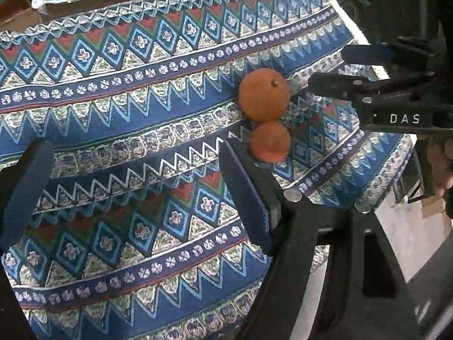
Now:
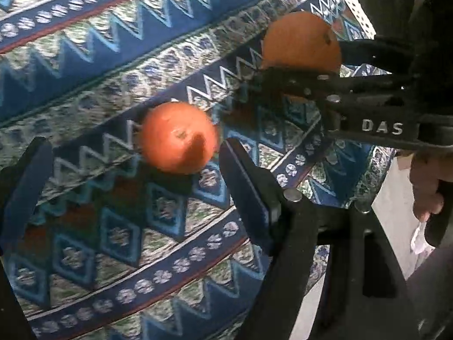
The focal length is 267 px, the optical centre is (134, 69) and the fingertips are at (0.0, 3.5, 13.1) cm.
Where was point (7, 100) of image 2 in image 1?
[131, 119]
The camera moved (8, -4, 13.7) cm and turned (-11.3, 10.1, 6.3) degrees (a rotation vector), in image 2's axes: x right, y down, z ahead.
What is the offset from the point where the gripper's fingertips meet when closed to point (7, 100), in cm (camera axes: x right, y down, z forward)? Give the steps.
Match in image 1: (131, 119)
Lens distortion: too large to triangulate
Depth ≈ 16.9 cm
Right of the camera ≈ -8.8 cm
Down from the camera ≈ 2.1 cm
Offset = (right, down, depth) − fingertips = (-8.8, 2.1, 16.9) − (0.0, 3.5, 13.1) = (-8.8, -1.4, 3.8) cm
Between the fingers? no
